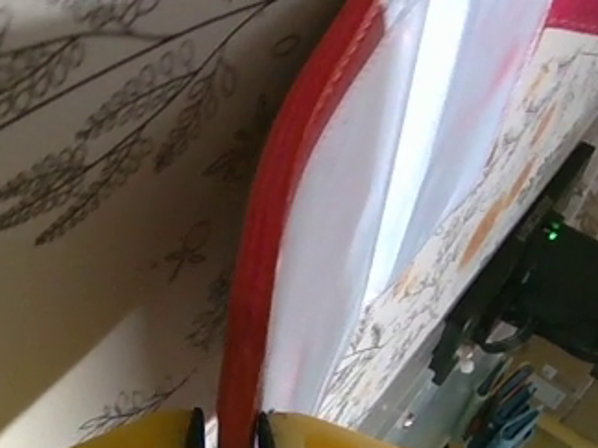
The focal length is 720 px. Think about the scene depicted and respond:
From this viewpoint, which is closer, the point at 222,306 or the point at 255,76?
the point at 255,76

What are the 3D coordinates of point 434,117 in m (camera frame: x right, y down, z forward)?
(0.026, -0.021, 0.140)

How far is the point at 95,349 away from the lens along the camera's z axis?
0.098 m

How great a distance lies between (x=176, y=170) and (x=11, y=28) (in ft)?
0.119

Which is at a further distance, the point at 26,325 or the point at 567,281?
the point at 567,281

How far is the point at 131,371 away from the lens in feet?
0.365

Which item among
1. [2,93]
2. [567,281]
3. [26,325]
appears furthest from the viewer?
[567,281]

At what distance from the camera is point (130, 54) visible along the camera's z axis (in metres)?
0.073

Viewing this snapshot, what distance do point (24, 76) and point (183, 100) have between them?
0.026 meters

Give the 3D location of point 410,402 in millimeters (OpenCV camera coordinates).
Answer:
(61, 99, 414)

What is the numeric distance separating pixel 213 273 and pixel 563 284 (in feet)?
1.199

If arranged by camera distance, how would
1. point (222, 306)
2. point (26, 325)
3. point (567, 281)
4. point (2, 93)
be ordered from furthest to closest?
point (567, 281), point (222, 306), point (26, 325), point (2, 93)

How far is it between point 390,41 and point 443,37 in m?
0.017

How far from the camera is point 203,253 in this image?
11.2 cm

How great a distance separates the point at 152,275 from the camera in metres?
0.101

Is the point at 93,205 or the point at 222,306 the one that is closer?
the point at 93,205

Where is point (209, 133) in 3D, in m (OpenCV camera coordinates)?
(-0.012, -0.012, 0.094)

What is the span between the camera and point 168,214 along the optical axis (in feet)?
0.316

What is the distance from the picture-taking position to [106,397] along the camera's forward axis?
0.108 metres

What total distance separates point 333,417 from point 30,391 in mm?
191

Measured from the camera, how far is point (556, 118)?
0.355 metres

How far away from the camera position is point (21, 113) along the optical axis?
6.4cm
